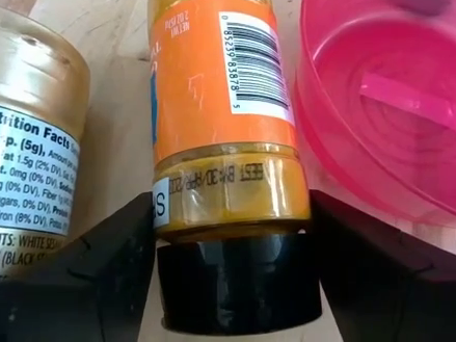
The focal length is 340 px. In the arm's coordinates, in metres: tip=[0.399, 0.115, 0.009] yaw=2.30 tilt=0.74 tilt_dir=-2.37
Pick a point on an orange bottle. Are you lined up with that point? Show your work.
Orange bottle: pixel (217, 124)
Spot straight below the gripper: (237, 210)
Offset right in the image ≈ -0.006 m
Offset up in the image ≈ 0.016 m
Image right, in the arm's axes = (cos(yaw), sin(yaw)) = (cos(2.30), sin(2.30)) = (-0.666, 0.746)
Image up, in the arm's axes = (-sin(yaw), cos(yaw)) = (-0.746, -0.666)
Move = offset right × image right + offset up × image up = -0.006 × (-0.666, 0.746) + 0.016 × (-0.746, -0.666) = (-0.008, -0.015) m
New position = tip + move = (0.399, 0.115) + (-0.008, -0.015) = (0.391, 0.100) m
Length of the move = √((-0.008)² + (-0.015)²) = 0.017 m
Lined up (within 0.02 m)? 0.017 < 0.02, so yes
